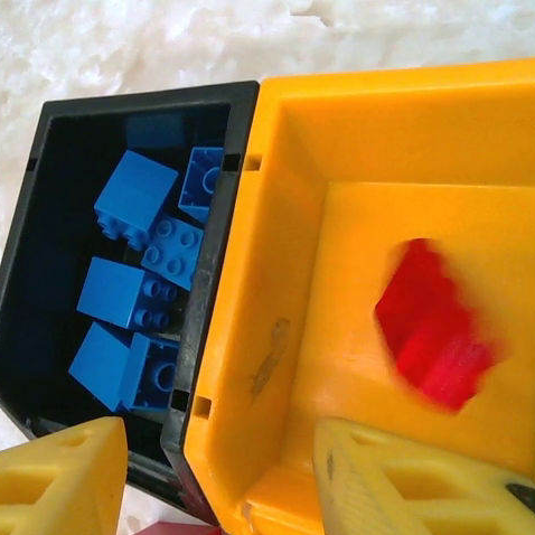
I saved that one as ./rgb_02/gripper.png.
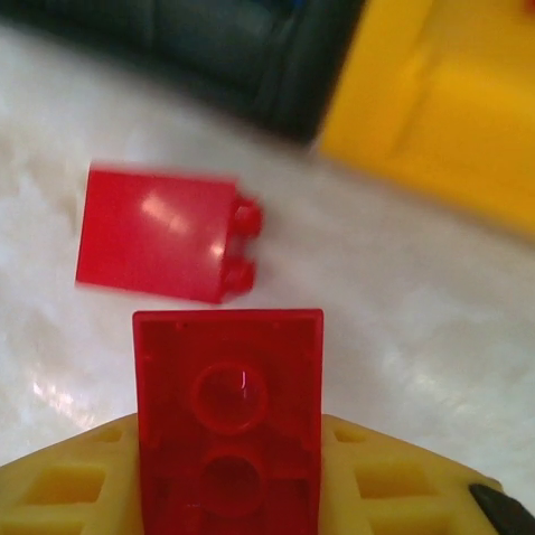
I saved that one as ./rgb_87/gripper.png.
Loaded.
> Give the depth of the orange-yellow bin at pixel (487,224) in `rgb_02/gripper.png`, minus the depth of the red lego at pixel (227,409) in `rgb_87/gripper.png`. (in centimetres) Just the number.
11.7
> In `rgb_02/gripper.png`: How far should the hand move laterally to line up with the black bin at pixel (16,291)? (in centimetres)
9.8 to the left
